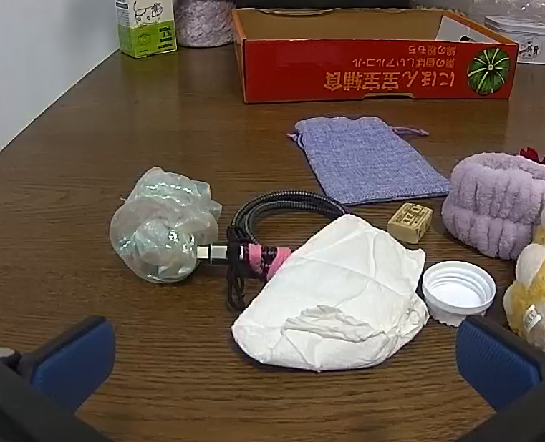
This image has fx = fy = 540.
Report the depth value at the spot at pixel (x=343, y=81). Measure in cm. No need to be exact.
56
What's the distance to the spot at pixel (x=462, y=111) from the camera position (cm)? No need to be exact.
55
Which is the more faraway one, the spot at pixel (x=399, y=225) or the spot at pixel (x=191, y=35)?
spot at pixel (x=191, y=35)
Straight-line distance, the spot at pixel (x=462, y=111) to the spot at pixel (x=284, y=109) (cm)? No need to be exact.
20
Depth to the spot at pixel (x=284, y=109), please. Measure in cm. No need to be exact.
55
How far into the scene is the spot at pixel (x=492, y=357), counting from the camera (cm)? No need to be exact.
12
